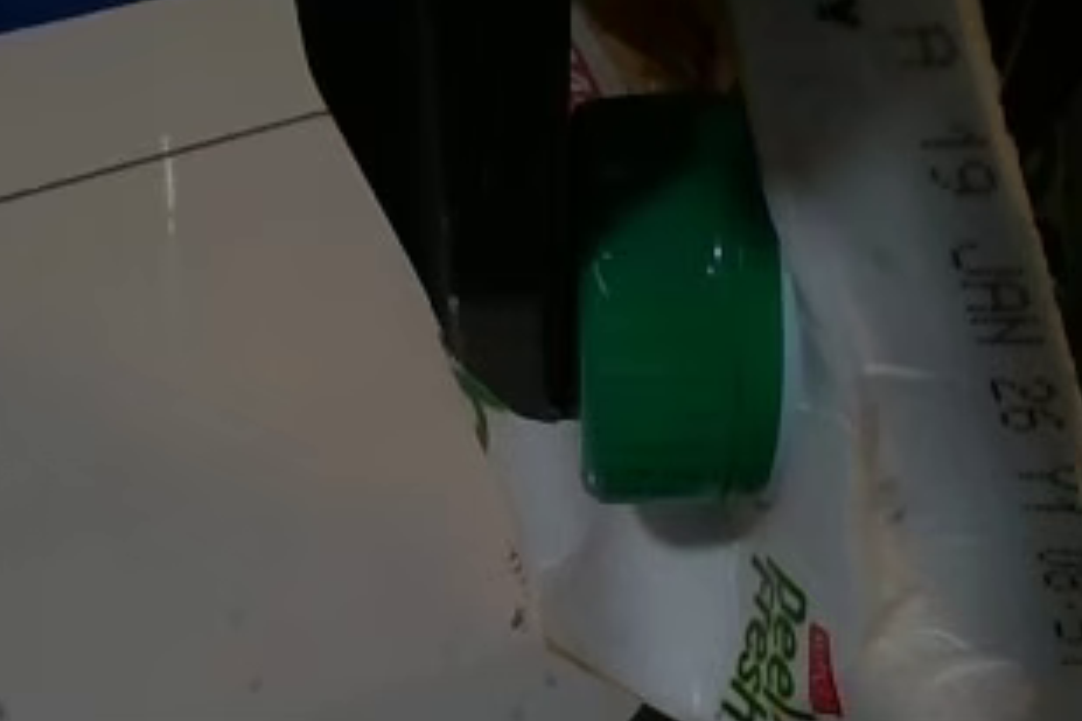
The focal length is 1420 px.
### To get to the white carton seen at <908, 421>, must the green screw cap seen at <674, 348> move right or left in the picture?
right

### Is the green screw cap seen at <674, 348> narrow enough to fit between fingers with a 3 centimeters opening? Return a boolean.
true

